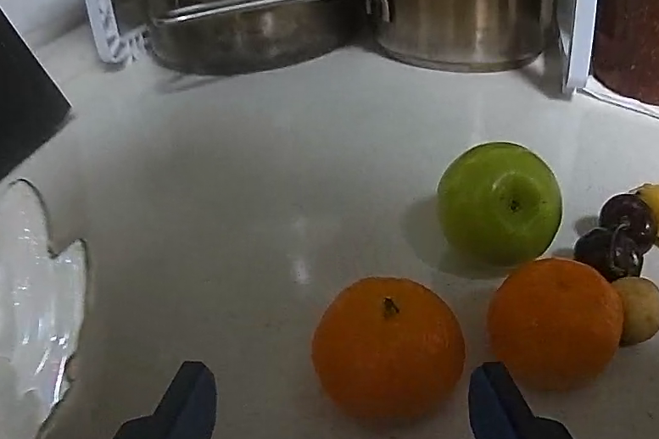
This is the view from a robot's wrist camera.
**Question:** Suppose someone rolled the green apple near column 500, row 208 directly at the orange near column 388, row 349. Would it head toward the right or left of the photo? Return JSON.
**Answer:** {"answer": "left"}

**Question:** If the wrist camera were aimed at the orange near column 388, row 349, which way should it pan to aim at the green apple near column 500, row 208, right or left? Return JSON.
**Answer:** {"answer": "right"}

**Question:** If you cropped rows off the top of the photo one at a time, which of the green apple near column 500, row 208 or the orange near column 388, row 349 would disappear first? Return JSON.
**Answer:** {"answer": "the green apple"}

